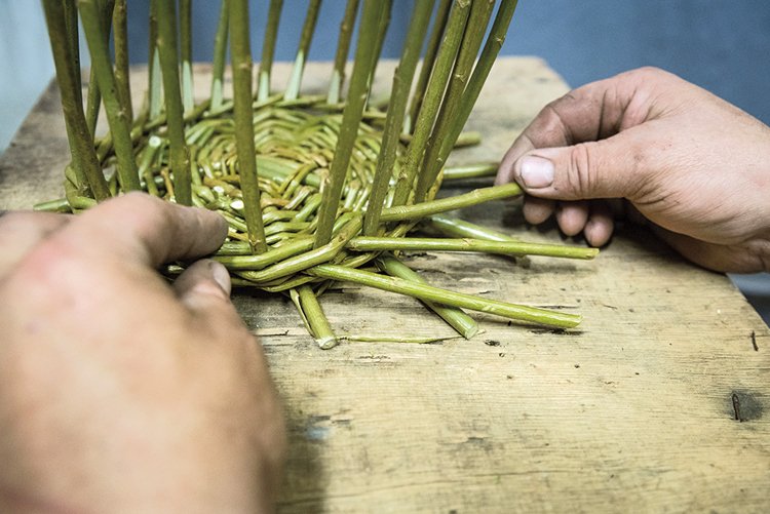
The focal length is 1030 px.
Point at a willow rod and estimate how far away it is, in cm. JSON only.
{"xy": [447, 297], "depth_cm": 38.9}
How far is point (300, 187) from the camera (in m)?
0.447
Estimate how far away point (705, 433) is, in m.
0.366
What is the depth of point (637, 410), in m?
0.371
